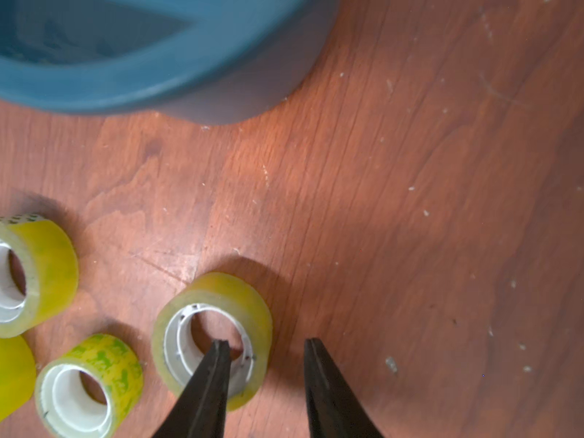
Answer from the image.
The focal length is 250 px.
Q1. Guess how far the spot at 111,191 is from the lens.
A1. 0.101 m from the camera.

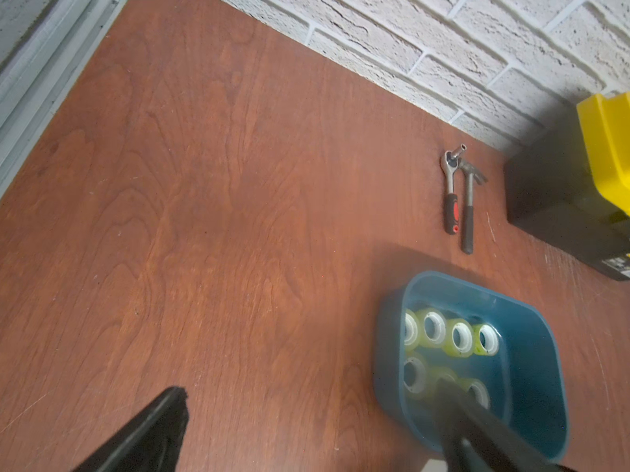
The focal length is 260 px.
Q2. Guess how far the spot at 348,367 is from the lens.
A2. 0.304 m from the camera.

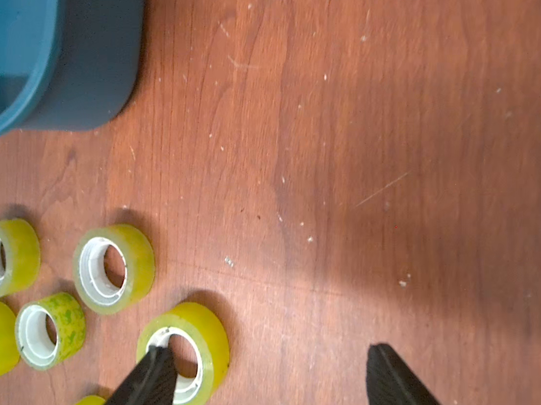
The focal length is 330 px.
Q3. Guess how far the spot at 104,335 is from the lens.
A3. 0.213 m from the camera.

